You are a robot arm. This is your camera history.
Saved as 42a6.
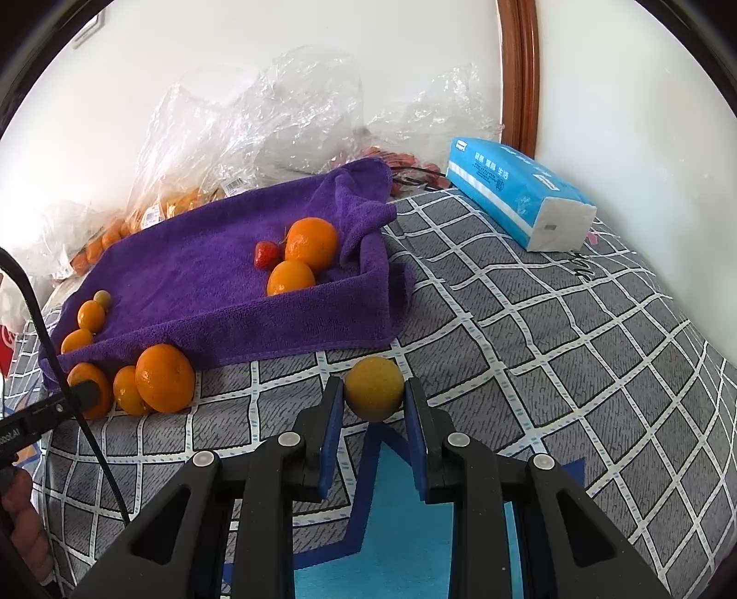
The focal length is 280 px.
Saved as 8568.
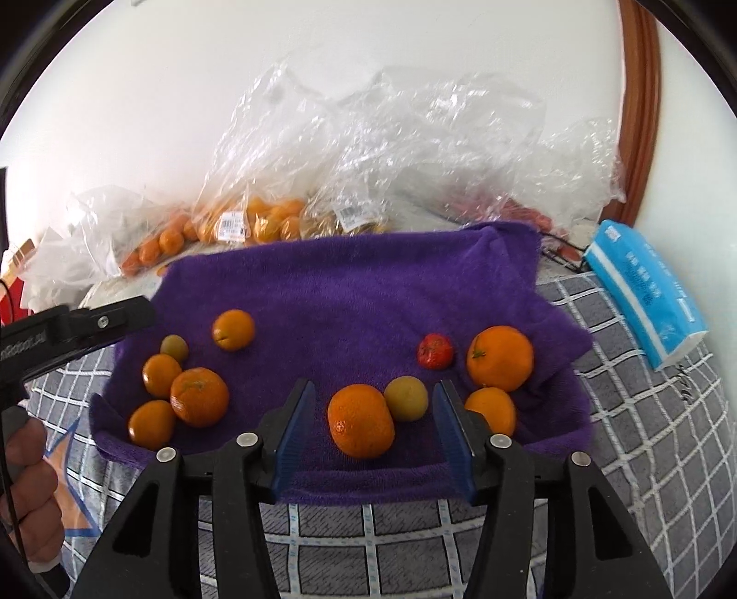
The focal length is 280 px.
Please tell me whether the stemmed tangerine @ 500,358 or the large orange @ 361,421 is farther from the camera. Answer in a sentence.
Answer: The more distant is the stemmed tangerine.
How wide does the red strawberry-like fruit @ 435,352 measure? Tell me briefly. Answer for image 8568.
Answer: Something like 2.5 centimeters.
